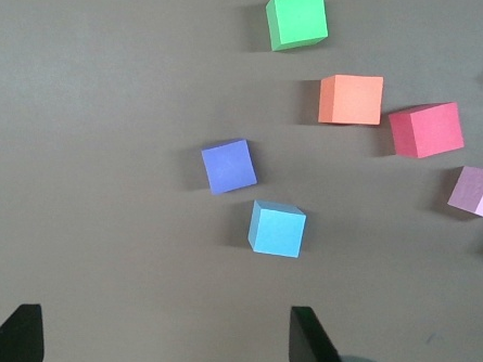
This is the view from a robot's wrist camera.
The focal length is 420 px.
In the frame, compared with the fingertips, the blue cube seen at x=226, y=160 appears higher.
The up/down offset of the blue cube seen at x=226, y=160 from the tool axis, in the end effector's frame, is 0.042 metres up.
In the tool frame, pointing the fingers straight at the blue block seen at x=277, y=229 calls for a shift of 0.121 metres right and 0.047 metres down.
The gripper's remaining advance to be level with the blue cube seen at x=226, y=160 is 0.385 metres.
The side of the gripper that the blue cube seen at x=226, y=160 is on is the right.
